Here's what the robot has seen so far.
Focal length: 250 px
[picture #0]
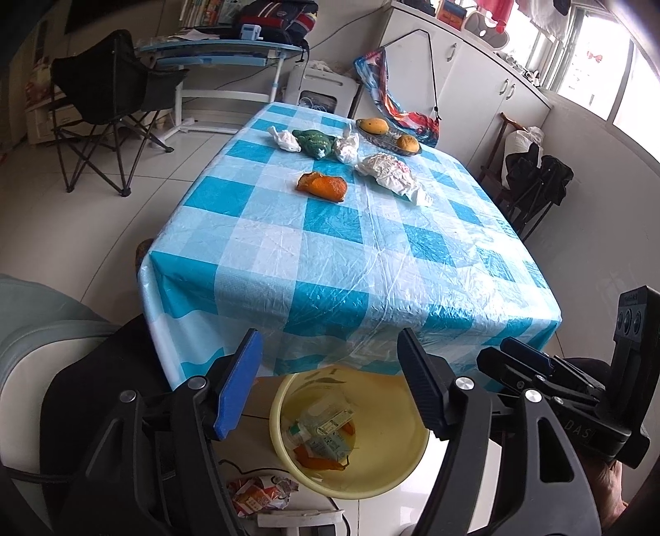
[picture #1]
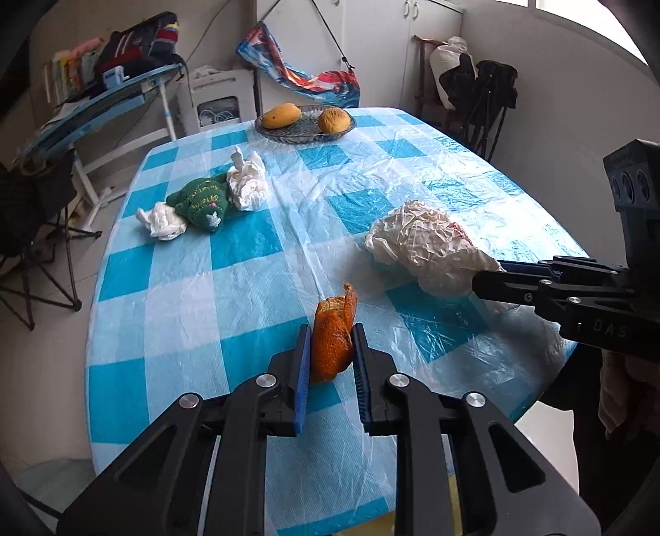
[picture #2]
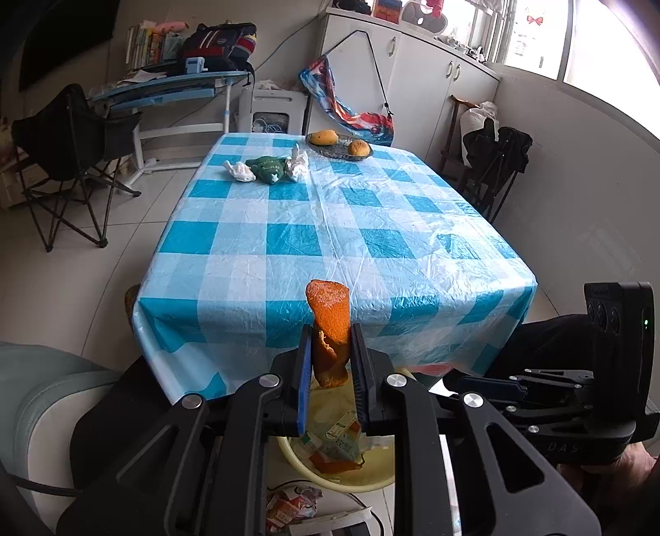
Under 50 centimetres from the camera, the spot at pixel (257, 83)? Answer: nope
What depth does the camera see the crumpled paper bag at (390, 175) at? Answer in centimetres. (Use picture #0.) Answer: about 29.6 centimetres
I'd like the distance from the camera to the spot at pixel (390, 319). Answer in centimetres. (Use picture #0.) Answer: about 18.6 centimetres
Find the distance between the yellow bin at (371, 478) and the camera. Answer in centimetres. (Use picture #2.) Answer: about 25.6 centimetres
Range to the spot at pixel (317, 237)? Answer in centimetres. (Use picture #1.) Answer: about 19.2 centimetres
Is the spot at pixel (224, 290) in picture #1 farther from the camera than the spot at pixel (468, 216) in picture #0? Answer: nope
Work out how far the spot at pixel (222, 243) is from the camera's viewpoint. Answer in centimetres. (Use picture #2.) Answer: about 23.5 centimetres
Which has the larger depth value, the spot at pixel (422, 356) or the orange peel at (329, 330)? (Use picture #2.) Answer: the spot at pixel (422, 356)
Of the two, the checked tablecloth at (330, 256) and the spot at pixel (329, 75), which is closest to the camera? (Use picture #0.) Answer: the checked tablecloth at (330, 256)
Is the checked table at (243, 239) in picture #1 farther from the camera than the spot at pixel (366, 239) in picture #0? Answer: nope
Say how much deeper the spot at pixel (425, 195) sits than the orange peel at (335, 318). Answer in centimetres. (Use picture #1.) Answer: about 11.8 centimetres
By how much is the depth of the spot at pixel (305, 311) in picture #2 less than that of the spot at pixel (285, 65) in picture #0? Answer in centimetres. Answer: 80.2 centimetres
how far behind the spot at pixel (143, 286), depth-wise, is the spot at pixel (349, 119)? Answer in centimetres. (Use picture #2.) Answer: about 99.7 centimetres
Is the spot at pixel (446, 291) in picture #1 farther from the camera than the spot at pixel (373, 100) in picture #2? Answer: nope
